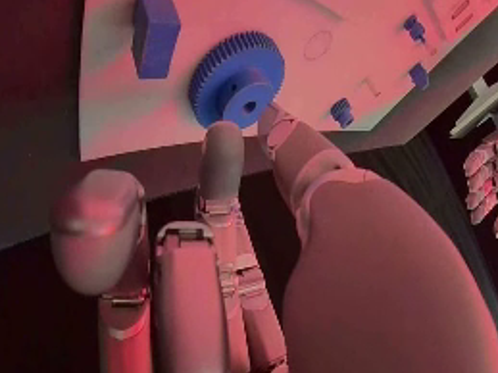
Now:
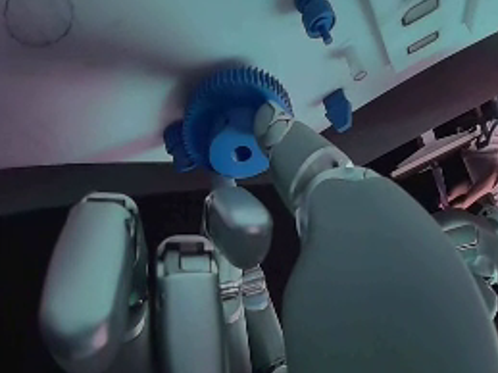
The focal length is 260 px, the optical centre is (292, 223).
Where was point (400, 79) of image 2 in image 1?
[452, 46]
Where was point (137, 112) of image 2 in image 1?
[325, 94]
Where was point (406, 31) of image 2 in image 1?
[454, 21]
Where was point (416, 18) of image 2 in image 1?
[458, 13]
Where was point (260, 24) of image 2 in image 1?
[389, 38]
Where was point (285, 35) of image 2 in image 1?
[397, 40]
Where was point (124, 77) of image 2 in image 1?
[329, 73]
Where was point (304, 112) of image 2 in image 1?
[399, 82]
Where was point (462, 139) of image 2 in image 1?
out of view
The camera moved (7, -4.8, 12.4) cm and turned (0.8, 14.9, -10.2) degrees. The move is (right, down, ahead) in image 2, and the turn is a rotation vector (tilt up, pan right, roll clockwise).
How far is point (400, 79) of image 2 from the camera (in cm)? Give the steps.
Match in image 1: (452, 46)
Lens distortion: too large to triangulate
Depth by eye ≈ 22.1 cm
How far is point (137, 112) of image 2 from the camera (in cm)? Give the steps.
Match in image 1: (325, 94)
Lens distortion: too large to triangulate
Depth by eye ≈ 12.1 cm
